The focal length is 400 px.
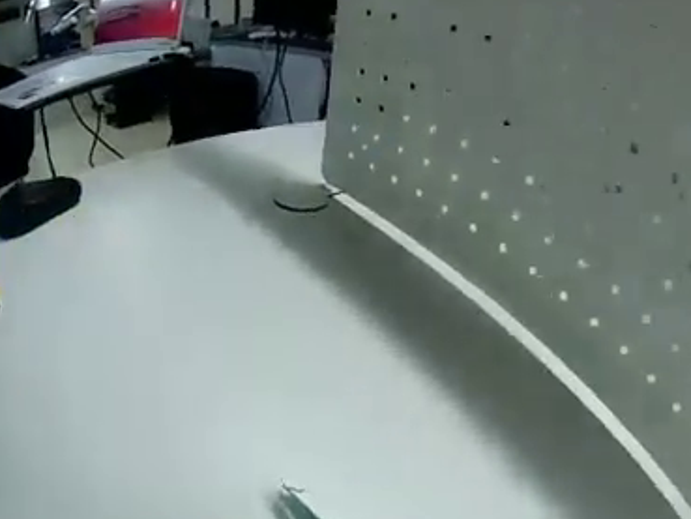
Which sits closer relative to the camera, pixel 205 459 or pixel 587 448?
pixel 205 459

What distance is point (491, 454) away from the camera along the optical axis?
0.181 metres

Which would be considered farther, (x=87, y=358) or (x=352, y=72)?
(x=352, y=72)

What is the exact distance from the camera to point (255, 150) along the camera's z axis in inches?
18.28

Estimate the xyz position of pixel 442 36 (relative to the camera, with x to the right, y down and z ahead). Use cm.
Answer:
(7.1, -15.3, 23.3)

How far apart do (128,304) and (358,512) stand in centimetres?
18.7

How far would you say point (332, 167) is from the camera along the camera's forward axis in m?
0.368

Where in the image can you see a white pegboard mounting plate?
[590, 132]

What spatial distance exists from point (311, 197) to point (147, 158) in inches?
8.66

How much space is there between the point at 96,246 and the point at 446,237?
27.2cm

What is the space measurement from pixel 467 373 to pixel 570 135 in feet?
0.508

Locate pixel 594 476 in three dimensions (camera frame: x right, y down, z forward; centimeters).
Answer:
(15.6, 11.4, 17.6)

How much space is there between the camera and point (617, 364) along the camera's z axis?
0.199 m

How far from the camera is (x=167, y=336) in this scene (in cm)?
20.9

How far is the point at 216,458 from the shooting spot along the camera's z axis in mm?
155

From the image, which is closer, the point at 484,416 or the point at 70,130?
the point at 484,416

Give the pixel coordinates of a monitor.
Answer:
(150,8)

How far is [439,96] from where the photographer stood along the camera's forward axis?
0.255 m

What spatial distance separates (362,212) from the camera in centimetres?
36.2
